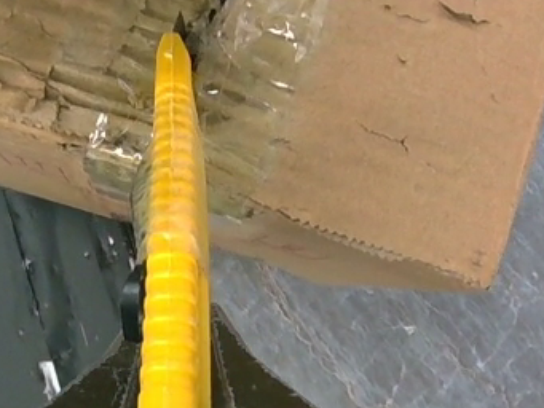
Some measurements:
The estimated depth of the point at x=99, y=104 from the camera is 159 millimeters.
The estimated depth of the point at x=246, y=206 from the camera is 163 millimeters.
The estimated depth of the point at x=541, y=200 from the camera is 363 millimeters.
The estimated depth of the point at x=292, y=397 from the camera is 91 millimeters.
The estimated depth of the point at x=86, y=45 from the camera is 159 millimeters.
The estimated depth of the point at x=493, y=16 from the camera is 177 millimeters.
